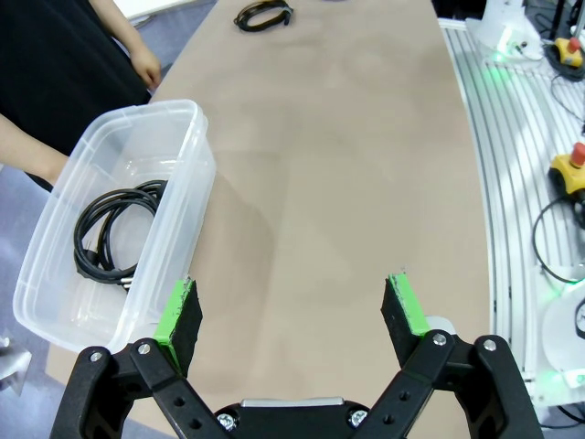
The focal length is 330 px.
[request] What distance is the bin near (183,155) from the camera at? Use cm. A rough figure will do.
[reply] Roughly 36 cm.
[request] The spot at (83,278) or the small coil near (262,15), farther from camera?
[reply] The farther one is the small coil near (262,15).
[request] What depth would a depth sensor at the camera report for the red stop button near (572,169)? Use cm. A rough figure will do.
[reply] Roughly 47 cm.
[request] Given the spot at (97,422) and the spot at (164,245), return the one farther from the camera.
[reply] Probably the spot at (164,245).
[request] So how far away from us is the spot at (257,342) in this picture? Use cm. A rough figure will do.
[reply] Somewhere near 36 cm.
